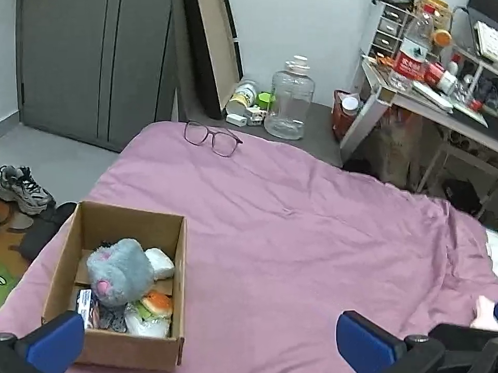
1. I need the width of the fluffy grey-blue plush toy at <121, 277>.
The fluffy grey-blue plush toy at <121, 277>: about 8.0 centimeters.
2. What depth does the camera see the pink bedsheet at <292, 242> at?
Close to 67.4 centimeters.
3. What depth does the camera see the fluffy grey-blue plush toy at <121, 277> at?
Approximately 44.7 centimeters.
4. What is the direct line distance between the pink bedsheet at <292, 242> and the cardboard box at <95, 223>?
Around 33.8 centimeters, point to point.
